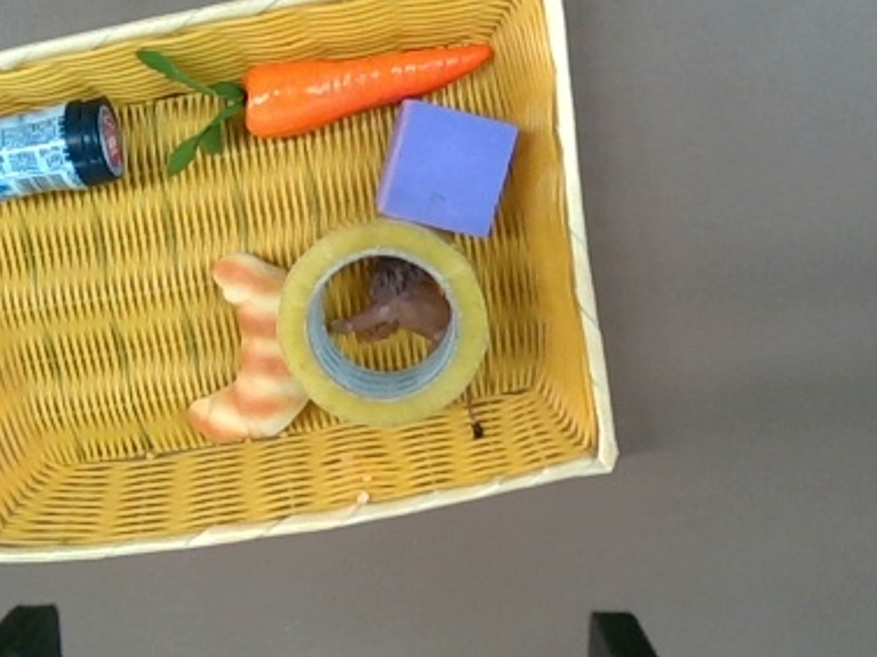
Q1. If an opening were sized for the yellow basket at column 66, row 319 but the tape needed to pass through, would it be too narrow or too wide?
A1. Too wide

Q2. Is the left half of the image free of the part of the yellow basket at column 66, row 319?
A2. No

Q3. The yellow basket at column 66, row 319 lands on which side, right or left, if the image is flipped top-to-bottom?
A3. Left

Q4. Should the robot plan a wider path for the yellow basket at column 66, row 319 than for the tape?
A4. Yes

